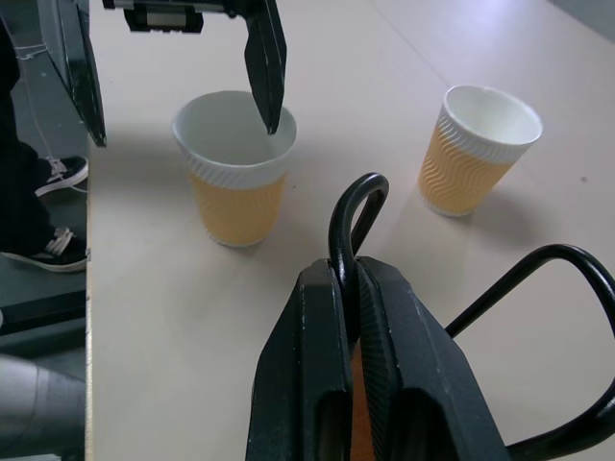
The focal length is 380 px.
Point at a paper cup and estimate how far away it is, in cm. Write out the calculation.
Location: (209, 120)
Opposite edges: (222, 91), (268, 233)
Size in pixels = √((268 − 222)² + (233 − 91)²) = 149 px
Physical size ≈ 9.9 cm
Distance from the camera = focal length × physical size ÷ size in pixels = 380 × 9.9 ÷ 149 = 25.2 cm
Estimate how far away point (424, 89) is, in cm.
45.1
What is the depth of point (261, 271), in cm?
26.7
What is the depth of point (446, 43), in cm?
54.0
